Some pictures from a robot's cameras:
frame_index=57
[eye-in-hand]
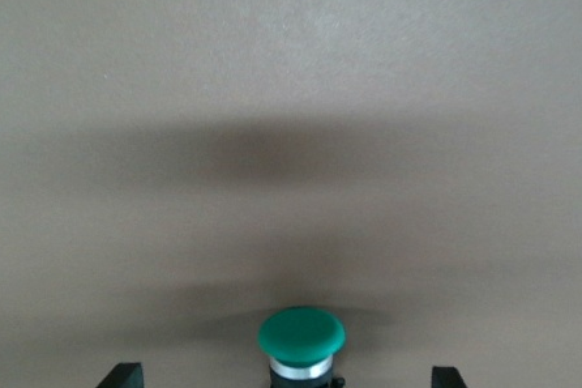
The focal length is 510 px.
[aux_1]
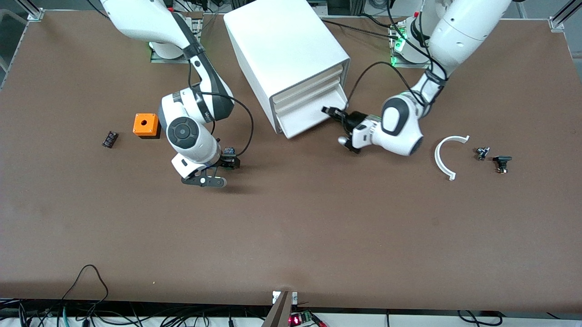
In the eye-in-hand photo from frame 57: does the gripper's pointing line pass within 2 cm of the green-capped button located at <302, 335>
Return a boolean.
true
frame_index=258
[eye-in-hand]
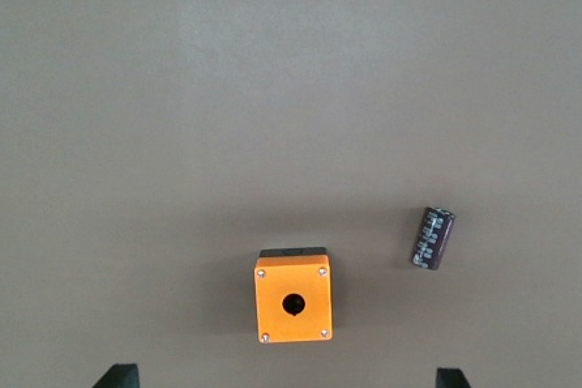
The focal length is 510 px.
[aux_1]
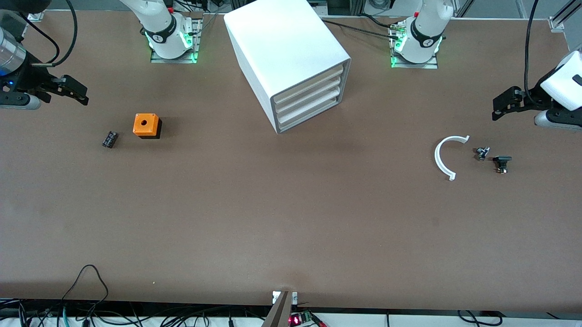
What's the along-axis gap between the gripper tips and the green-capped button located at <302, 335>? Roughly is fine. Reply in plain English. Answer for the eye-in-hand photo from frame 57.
Roughly 6 cm.
